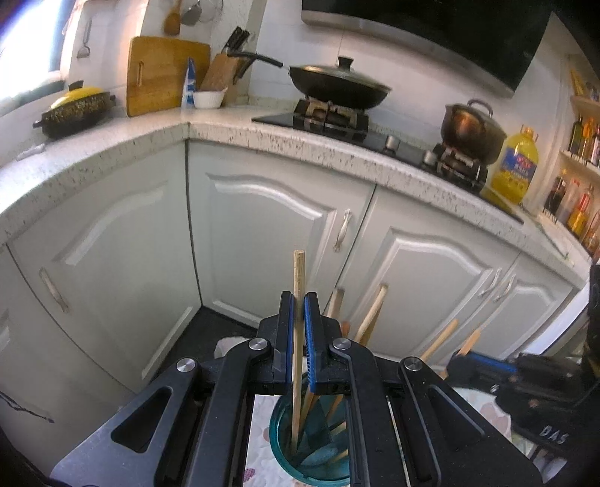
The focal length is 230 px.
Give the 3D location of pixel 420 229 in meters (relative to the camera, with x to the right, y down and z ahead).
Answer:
(0.270, -0.035, 0.452)

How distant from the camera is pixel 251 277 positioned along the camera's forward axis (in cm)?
69.1

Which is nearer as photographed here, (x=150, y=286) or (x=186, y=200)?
(x=150, y=286)

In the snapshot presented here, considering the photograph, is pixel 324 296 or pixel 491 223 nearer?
pixel 491 223

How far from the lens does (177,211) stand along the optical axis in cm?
55.8

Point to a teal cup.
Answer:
[282, 455]

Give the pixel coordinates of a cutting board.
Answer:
(161, 75)

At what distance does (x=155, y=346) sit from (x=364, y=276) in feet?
2.241

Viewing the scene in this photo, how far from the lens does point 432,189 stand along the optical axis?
37.7 centimetres

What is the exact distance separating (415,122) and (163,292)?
1117 mm

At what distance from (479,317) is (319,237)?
584 mm

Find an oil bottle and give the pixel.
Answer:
(516, 169)

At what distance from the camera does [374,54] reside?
25.72 inches

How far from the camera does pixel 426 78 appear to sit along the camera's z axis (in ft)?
2.118

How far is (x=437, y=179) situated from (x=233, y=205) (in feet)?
1.579

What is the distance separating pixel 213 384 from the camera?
63 millimetres

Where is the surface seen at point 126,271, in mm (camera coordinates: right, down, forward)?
(-388, 59, 420)

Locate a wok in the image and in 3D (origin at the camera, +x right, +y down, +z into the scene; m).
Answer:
[339,84], at (0.114, -0.425, 0.498)

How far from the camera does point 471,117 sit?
0.428 metres

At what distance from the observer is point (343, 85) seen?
0.498 m

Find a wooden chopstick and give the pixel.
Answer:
(298,277)

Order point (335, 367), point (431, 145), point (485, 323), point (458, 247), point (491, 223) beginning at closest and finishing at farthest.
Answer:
1. point (335, 367)
2. point (491, 223)
3. point (458, 247)
4. point (485, 323)
5. point (431, 145)

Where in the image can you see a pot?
(473,127)
